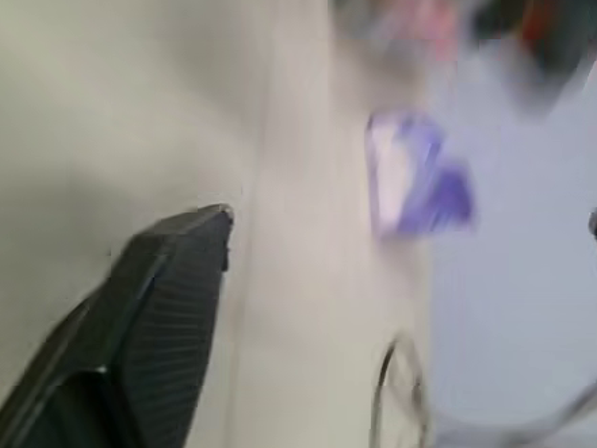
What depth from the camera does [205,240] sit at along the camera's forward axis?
0.298 ft

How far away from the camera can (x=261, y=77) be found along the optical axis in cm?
30.2

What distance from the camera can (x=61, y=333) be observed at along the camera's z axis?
2.52 inches

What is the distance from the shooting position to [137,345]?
0.065 meters

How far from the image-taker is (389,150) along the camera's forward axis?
0.464 m

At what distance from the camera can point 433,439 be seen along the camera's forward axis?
65.3cm

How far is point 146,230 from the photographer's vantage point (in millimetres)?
82

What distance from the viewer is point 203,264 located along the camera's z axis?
90 mm

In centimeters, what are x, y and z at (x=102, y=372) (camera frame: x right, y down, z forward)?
(-2.1, 1.6, 5.9)

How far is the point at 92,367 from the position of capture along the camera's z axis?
0.059m
